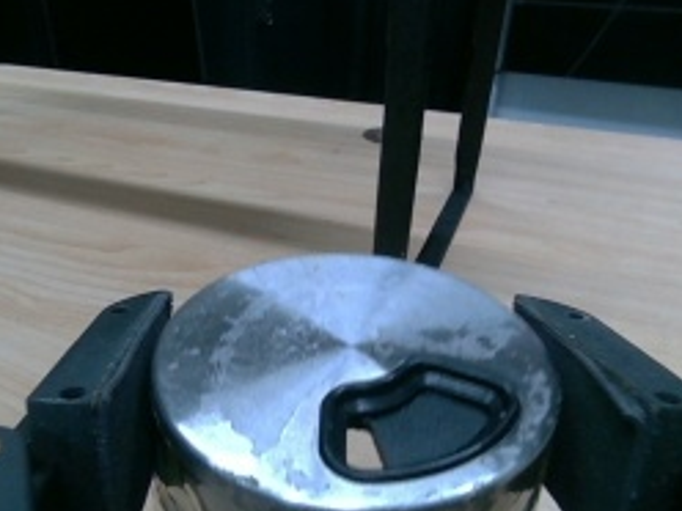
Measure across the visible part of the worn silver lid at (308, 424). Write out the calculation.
Physical size ≈ 4.8 cm
Edges: (160, 424), (554, 424)
Apparent size = 554 − 160 = 394 px
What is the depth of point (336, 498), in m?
0.06
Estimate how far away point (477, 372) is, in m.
0.08
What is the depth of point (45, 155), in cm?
45.8
